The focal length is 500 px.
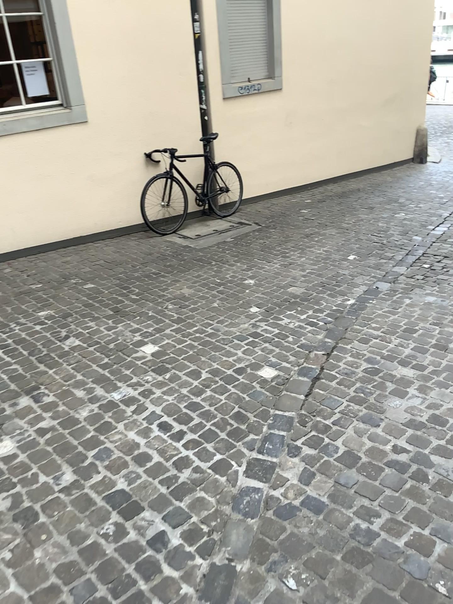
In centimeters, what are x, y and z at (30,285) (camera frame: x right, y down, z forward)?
(-164, -8, 423)

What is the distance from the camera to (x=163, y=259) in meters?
4.84

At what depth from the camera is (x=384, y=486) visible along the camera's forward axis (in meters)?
2.01

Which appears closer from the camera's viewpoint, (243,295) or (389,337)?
(389,337)

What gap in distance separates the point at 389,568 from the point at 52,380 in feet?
6.55

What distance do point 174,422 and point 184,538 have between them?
27.4 inches

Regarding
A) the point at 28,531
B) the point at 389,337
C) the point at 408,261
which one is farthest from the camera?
the point at 408,261

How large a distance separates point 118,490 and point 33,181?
371 cm

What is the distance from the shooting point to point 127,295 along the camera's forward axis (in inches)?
158

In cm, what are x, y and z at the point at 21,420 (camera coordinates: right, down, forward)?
(-103, 63, 253)

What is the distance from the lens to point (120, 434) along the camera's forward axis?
2.41m

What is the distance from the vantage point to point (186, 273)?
176 inches

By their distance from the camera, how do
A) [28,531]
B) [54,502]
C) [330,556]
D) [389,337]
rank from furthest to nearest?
[389,337], [54,502], [28,531], [330,556]

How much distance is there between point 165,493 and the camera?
80.9 inches

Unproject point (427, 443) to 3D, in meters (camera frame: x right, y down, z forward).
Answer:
(0.89, 0.66, 2.23)

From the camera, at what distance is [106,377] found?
2.88 metres

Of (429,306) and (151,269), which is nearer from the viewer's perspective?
(429,306)

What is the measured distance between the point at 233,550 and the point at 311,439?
27.3 inches

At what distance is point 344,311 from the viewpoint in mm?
3656

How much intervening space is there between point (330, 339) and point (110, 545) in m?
1.90

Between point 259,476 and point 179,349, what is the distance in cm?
121

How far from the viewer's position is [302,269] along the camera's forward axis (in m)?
4.53

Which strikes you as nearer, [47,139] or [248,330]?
[248,330]
